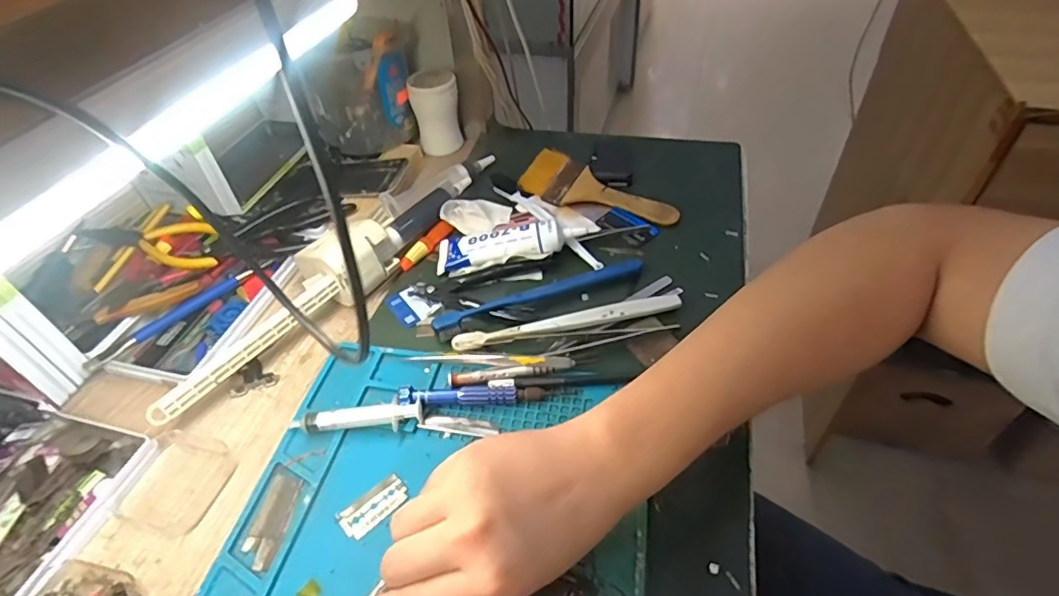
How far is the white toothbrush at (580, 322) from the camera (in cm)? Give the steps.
Edge pixels: (450, 345), (681, 299)
Real span across the line of sight ≈ 18.6 cm
Apparent span = √((681 - 450)² + (345 - 299)²) = 236 px
Focal length ≈ 550 px
Depth = focal length × real span / apparent span = 550 × 18.6 / 236 = 43.3 cm
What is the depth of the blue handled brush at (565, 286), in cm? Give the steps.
Edge pixels: (433, 331), (637, 260)
Real span across the line of sight ≈ 18.2 cm
Apparent span = √((637 - 433)² + (331 - 260)²) = 216 px
Depth = focal length × real span / apparent span = 550 × 18.2 / 216 = 46.3 cm
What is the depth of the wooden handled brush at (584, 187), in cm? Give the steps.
Edge pixels: (531, 162), (670, 226)
Real span across the line of sight ≈ 15.3 cm
Apparent span = √((670 - 531)² + (226 - 162)²) = 153 px
Depth = focal length × real span / apparent span = 550 × 15.3 / 153 = 55.0 cm
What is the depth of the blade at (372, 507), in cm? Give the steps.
Edge pixels: (342, 531), (405, 484)
Real span across the line of sight ≈ 4.9 cm
Apparent span = √((405 - 342)² + (531 - 484)²) = 79 px
Depth = focal length × real span / apparent span = 550 × 4.9 / 79 = 34.1 cm
